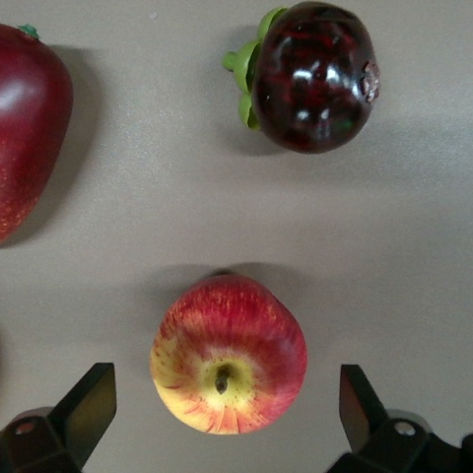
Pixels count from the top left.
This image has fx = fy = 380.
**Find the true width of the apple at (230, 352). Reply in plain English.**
About 2.8 inches across.

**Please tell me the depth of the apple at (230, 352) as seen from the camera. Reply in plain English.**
6.5 inches or so.

